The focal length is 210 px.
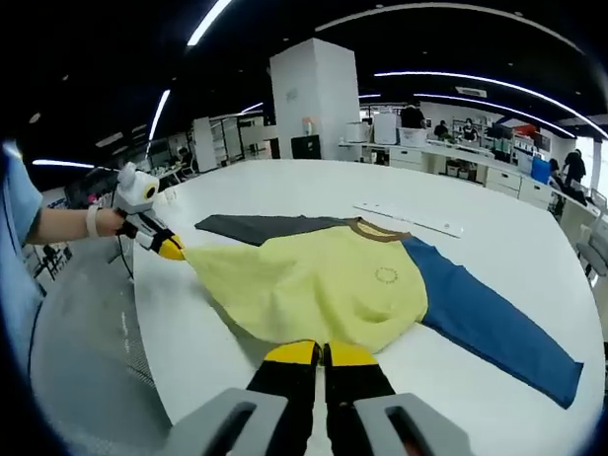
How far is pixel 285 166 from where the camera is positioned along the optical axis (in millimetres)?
1267

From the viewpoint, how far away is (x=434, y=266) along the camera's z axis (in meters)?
0.29

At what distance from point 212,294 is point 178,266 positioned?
18.5 centimetres

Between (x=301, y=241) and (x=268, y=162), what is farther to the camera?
(x=268, y=162)

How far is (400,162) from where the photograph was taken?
6.869 ft

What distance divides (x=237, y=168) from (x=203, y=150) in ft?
16.40

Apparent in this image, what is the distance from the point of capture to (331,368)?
0.241 ft

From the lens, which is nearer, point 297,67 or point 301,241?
point 301,241

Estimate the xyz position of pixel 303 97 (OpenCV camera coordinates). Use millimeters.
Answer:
(-40, -1915, 2610)

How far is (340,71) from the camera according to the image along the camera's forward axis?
252.2cm

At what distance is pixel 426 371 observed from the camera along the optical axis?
0.15 metres

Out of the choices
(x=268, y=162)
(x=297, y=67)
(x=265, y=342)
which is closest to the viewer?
(x=265, y=342)

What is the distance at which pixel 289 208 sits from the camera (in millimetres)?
590

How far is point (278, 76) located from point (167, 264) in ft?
11.41

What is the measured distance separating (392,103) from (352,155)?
3928mm

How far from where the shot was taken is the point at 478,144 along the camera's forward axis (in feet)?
12.07

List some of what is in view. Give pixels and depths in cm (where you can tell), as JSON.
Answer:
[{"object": "blue sleeve", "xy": [490, 327]}, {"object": "thin white strip", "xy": [406, 216], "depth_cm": 47.0}]

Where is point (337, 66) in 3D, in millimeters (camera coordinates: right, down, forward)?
(443, -2495, 2458)
